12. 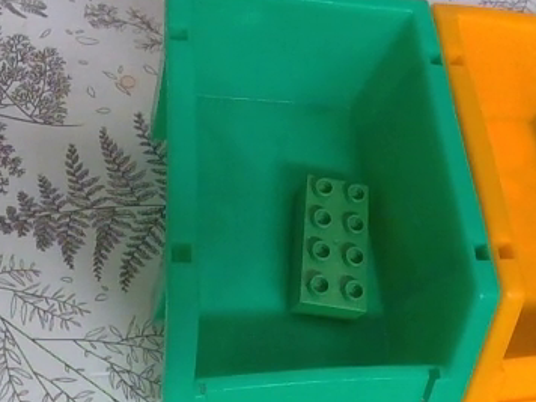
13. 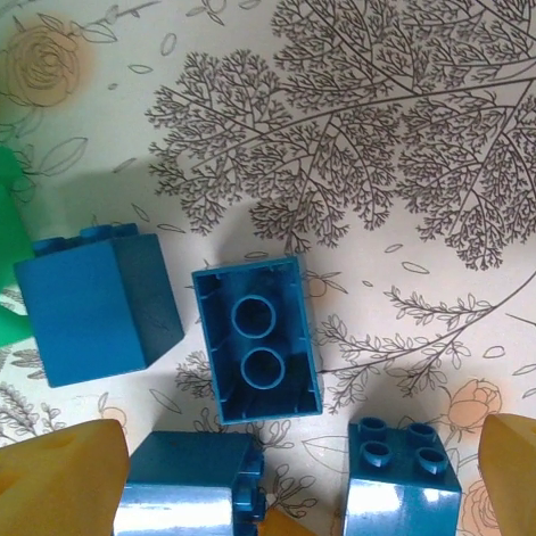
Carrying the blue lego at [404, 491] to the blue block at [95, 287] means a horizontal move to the left in the frame.
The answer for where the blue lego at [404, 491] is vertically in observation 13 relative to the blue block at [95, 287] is down.
